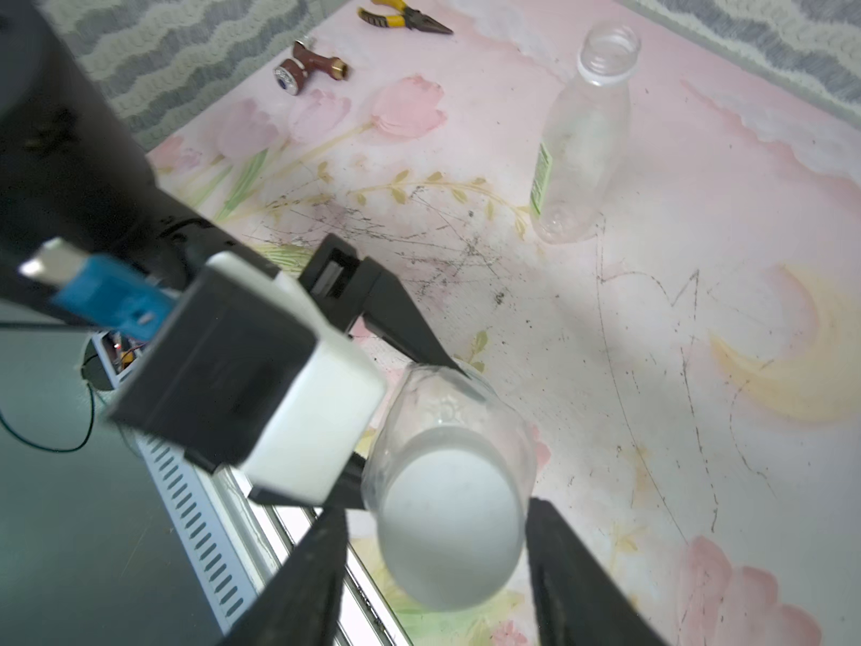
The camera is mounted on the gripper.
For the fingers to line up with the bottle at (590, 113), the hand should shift 11.7 centimeters to the right.
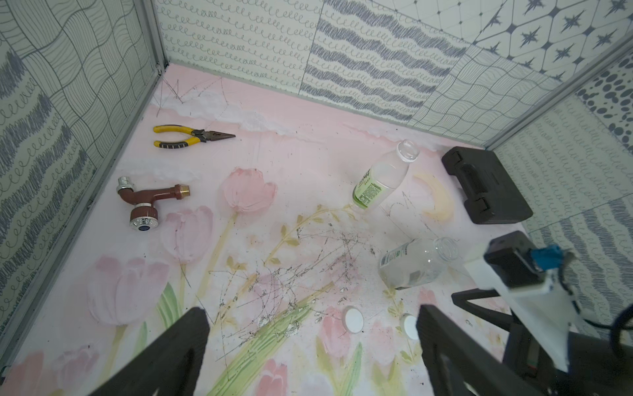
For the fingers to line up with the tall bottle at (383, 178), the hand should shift 13.8 centimeters to the right.
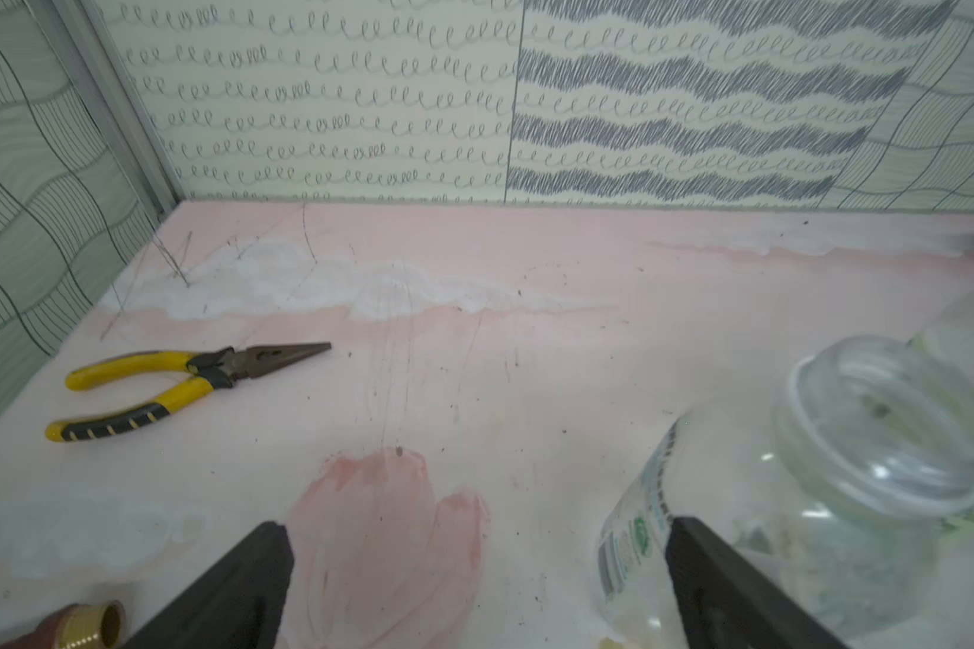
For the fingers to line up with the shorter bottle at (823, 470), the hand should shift 8.3 centimeters to the right.
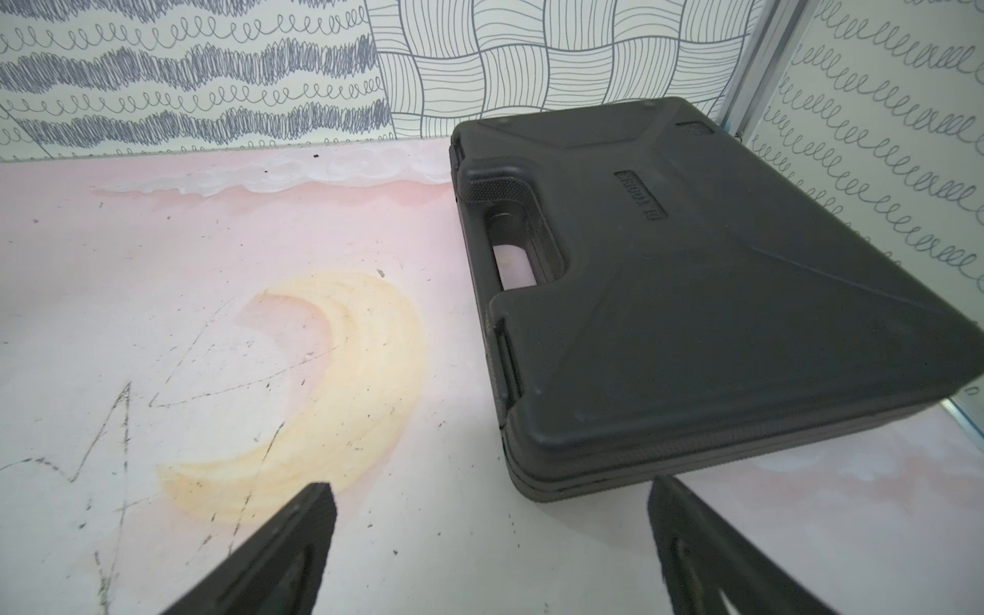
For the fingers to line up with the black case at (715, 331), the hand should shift 8.7 centimeters to the right.
